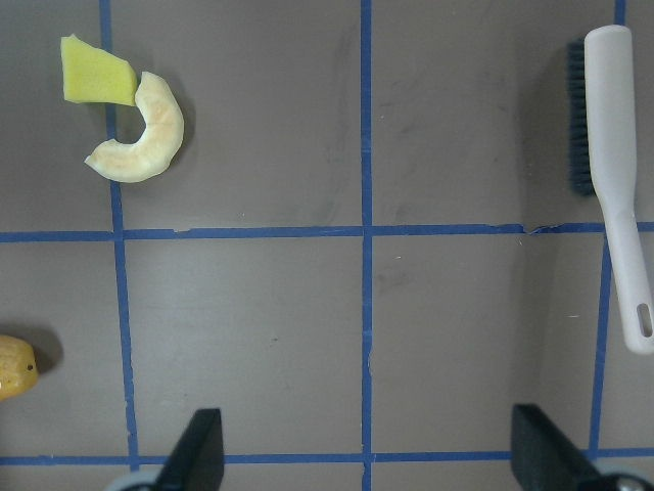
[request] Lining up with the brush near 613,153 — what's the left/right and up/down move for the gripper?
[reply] Right by 22.8 centimeters / up by 11.3 centimeters
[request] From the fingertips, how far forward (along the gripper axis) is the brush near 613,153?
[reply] 24.9 centimeters
